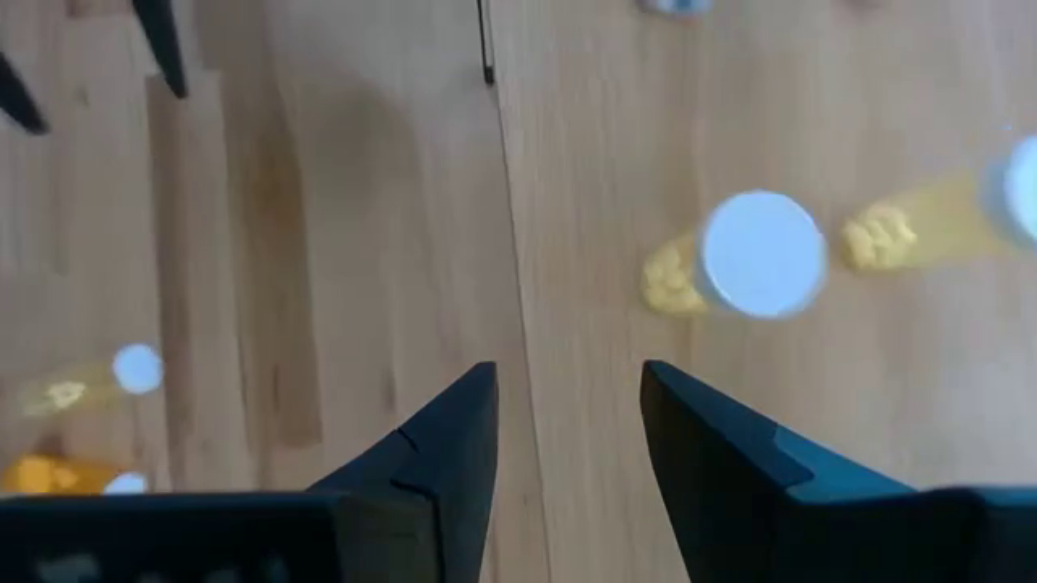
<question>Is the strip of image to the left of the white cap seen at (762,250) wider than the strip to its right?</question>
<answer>yes</answer>
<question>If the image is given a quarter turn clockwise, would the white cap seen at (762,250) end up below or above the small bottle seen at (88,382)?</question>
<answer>below</answer>
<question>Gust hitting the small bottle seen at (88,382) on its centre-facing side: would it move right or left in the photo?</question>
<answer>left</answer>
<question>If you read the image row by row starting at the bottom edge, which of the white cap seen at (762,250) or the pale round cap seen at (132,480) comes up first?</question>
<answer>the pale round cap</answer>
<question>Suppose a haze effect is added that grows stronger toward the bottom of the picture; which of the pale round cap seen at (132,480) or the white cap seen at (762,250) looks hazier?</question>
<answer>the pale round cap</answer>
